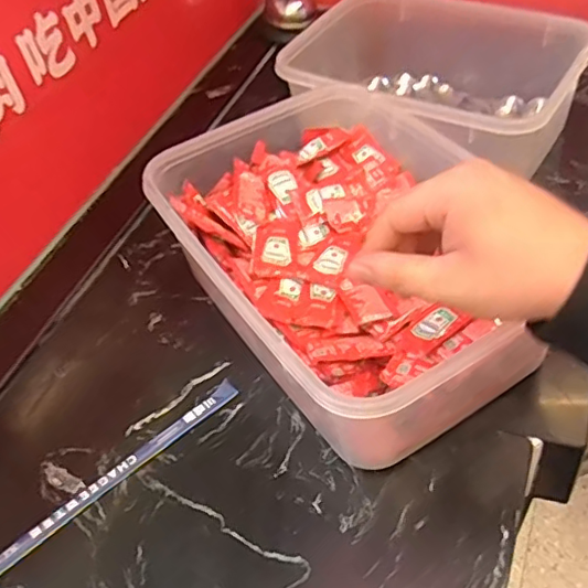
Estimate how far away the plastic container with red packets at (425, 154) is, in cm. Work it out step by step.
Edge pixels: (263, 110), (463, 421)
Physical span ≈ 32.9 cm
Span in pixels = √((463 - 263)² + (421 - 110)²) = 370 px
Focal length ≈ 620 px
Distance from the camera = focal length × physical span / span in pixels = 620 × 32.9 / 370 = 55.1 cm
